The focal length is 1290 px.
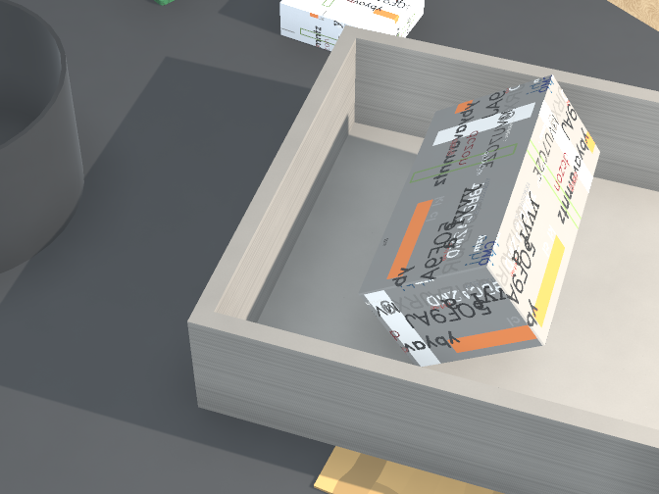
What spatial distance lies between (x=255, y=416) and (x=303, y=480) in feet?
0.149

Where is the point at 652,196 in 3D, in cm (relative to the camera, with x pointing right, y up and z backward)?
(20.8, 3.2, -82.8)

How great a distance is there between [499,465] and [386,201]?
21.9cm

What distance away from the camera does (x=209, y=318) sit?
0.666m

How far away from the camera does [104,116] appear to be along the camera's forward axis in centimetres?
88.7

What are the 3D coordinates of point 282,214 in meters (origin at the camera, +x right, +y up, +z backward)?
(-0.027, 0.019, -0.754)

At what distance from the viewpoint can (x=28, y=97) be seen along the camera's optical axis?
869 mm

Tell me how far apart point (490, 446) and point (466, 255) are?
9.9 centimetres

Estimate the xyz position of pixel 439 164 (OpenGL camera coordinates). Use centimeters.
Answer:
(6.5, 4.9, -75.6)

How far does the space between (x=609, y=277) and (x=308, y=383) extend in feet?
0.718

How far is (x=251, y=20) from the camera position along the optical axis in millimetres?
959

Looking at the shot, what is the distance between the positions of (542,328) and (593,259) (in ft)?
0.397

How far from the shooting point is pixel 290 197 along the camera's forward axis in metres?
0.762

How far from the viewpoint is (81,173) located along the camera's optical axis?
0.833m

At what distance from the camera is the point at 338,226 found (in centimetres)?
81.0

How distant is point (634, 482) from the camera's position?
2.093 ft

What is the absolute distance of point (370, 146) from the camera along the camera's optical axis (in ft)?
2.820
